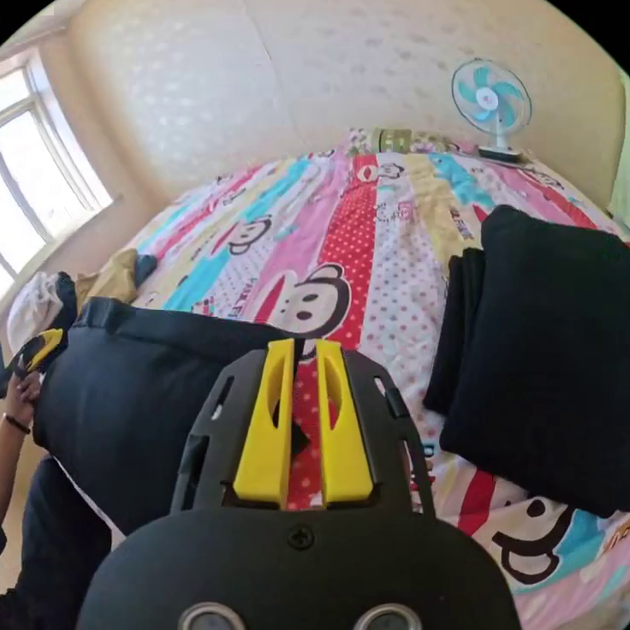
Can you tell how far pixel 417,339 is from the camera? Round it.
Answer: 28 cm, roughly.
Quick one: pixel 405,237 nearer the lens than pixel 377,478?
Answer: no
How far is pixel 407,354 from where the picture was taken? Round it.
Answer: Its depth is about 27 cm.
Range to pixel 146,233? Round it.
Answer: Around 112 cm.
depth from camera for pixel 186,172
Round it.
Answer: It's about 141 cm away.
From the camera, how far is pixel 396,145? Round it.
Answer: 94 cm, roughly.
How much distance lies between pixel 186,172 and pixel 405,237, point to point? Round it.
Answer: Just about 168 cm.
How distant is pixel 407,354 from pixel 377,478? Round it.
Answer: It comes to 23 cm.
